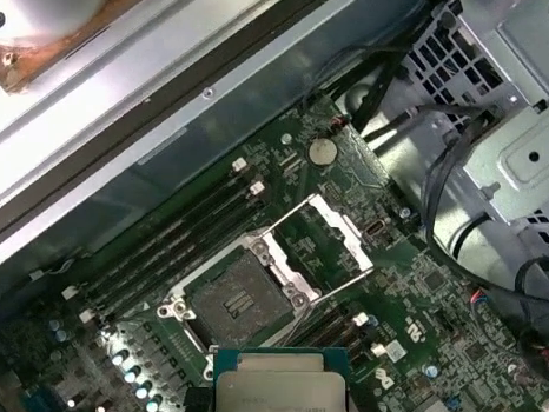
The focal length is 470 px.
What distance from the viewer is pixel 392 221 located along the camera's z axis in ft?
1.122

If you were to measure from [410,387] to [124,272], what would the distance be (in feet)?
0.724

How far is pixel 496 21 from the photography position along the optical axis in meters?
0.272

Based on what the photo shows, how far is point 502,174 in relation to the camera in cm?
26.4

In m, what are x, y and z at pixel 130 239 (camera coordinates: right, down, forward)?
(-0.104, 0.024, 0.332)

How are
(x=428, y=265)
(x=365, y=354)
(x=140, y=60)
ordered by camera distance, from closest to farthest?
(x=365, y=354), (x=428, y=265), (x=140, y=60)

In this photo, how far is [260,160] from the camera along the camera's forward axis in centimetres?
34.2

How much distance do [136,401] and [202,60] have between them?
24.9 cm

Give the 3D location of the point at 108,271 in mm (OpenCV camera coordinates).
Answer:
(-119, 47, 328)

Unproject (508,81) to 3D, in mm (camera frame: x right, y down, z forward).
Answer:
(133, -71, 274)

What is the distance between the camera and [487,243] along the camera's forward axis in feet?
1.173

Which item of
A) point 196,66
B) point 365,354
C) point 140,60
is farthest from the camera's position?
point 140,60

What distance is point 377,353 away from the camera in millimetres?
315

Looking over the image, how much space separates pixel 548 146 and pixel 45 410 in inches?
14.26

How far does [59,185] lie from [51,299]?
0.177 meters

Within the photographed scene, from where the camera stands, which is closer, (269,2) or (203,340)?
(203,340)

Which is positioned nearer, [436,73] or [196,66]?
[196,66]

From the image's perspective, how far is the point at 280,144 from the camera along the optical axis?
13.53 inches

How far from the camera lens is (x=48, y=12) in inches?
12.95

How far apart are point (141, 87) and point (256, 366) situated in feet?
0.900

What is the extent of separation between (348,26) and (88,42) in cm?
21.2

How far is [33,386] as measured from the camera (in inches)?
12.58
